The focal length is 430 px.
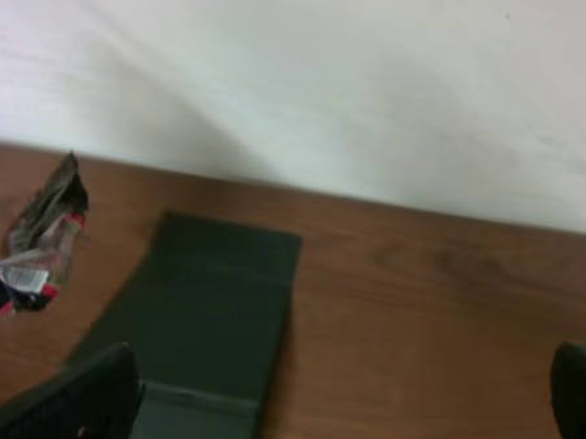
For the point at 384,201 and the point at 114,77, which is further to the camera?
the point at 384,201

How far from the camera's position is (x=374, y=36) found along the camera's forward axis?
1.495 feet

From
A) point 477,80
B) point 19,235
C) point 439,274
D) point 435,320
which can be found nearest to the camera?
point 19,235

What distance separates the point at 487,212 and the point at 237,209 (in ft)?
1.27

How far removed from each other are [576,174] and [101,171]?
69.1 centimetres

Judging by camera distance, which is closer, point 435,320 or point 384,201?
point 435,320

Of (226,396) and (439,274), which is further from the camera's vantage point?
(439,274)

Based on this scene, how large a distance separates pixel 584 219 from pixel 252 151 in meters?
0.52

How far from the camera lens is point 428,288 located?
58.0 cm

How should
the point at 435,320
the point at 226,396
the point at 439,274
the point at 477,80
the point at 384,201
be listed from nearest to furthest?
the point at 226,396 < the point at 477,80 < the point at 435,320 < the point at 439,274 < the point at 384,201

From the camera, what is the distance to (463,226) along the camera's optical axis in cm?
63.6

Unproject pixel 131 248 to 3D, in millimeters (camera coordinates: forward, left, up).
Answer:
(607, 218, -39)

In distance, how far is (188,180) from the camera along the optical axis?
67.3cm

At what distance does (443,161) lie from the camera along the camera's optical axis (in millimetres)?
578

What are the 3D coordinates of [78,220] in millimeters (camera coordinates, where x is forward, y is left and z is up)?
(356, 169, -1)

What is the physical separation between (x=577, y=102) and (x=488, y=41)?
0.14 m

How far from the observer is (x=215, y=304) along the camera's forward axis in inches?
21.17

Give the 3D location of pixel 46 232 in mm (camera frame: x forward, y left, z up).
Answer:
(359, 194, -10)

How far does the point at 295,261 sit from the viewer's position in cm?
59.9

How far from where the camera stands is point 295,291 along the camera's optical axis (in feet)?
1.89

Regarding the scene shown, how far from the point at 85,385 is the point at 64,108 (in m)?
0.66

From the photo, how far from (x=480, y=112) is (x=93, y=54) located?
486mm

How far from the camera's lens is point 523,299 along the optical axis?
57.1 cm
